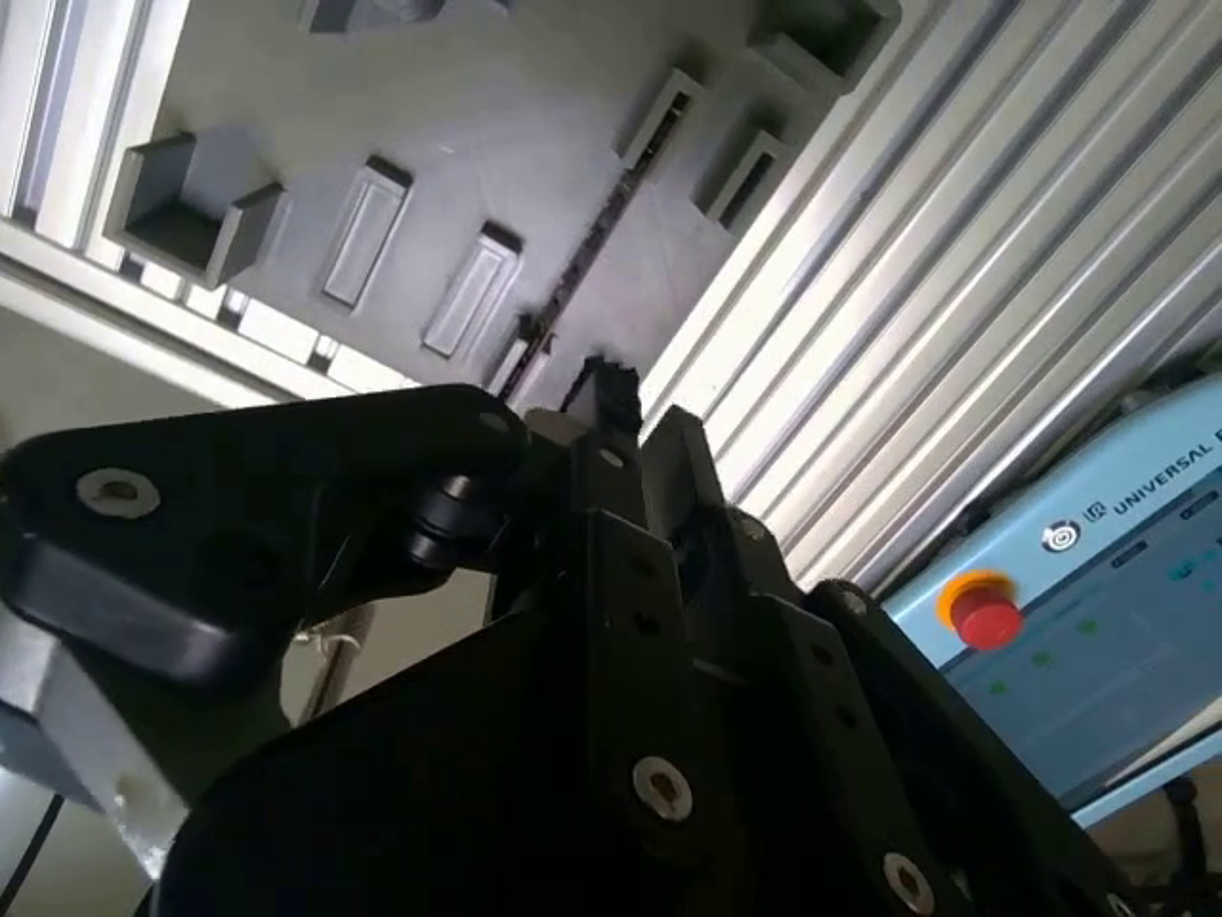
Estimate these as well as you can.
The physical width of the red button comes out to 3.1 centimetres.
